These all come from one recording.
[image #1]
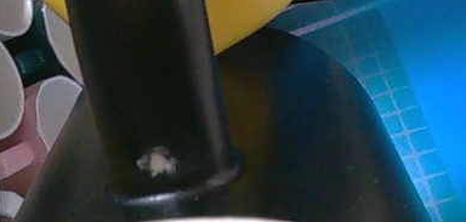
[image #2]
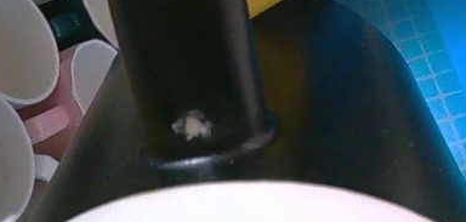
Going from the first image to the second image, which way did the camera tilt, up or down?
down
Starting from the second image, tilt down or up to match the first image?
up
